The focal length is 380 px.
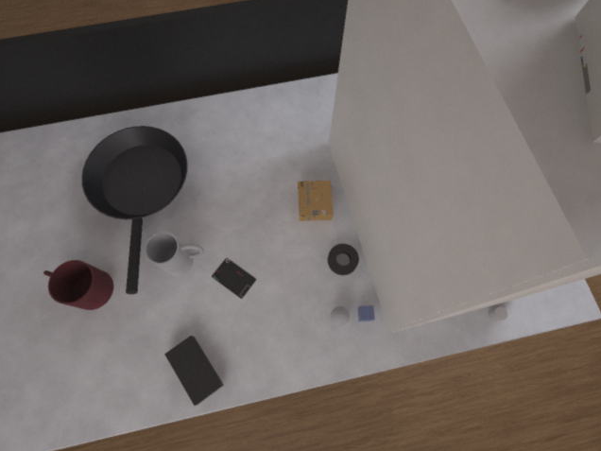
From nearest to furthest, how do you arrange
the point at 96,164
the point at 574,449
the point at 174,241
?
the point at 174,241
the point at 96,164
the point at 574,449

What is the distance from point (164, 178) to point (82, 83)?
30.0 centimetres

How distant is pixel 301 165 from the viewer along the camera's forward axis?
36.68 inches

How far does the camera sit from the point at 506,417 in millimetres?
1535

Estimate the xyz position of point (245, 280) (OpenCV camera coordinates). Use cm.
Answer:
(-12.0, 12.0, 83.5)

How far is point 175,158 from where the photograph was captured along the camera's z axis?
93.3 centimetres

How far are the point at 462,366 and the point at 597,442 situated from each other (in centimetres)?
56.6

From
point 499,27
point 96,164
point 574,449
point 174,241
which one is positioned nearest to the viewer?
point 499,27

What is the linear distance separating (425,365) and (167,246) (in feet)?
4.079

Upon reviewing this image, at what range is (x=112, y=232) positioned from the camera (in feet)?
2.862

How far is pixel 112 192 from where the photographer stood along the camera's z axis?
0.901 meters

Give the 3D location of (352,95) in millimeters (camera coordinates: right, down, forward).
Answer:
(91, -224, 661)

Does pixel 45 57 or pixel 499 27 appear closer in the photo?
pixel 499 27

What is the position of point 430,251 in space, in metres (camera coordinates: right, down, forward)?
(0.168, 0.033, 0.494)

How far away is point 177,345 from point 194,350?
0.036 m

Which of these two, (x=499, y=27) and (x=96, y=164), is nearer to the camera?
(x=499, y=27)

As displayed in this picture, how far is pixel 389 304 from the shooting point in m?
0.747

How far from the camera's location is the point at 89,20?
223.1 cm

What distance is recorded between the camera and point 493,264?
0.358 m

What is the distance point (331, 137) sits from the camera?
2.964ft

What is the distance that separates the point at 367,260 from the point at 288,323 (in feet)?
0.716

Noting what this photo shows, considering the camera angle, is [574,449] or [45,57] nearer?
[45,57]

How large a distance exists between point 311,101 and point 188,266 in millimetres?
519
